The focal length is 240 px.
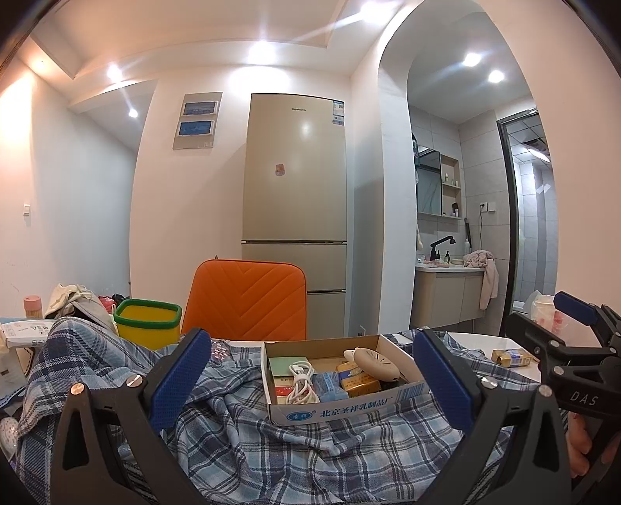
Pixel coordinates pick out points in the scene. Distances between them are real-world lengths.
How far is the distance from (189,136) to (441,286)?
6.736ft

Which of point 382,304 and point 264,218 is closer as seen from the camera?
point 264,218

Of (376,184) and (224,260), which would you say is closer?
(224,260)

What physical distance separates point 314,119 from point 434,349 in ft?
4.25

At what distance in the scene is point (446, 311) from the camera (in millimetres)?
1450

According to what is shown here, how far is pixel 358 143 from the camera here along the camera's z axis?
1.63 meters

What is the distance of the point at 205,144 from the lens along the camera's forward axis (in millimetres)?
1488

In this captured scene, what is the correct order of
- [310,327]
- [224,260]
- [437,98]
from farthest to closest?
[437,98] → [310,327] → [224,260]

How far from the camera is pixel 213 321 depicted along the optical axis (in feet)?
2.00

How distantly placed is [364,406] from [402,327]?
49.58 inches

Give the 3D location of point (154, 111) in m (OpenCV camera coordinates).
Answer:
(-1.240, -1.140, 1.375)

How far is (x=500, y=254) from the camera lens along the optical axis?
155.7cm

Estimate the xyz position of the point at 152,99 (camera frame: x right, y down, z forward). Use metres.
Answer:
(-1.303, -1.283, 1.356)

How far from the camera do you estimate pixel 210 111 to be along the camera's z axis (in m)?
1.48

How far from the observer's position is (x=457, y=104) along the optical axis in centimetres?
161.4

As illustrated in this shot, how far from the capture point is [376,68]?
125.0 cm

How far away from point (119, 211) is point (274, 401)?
11.310 feet
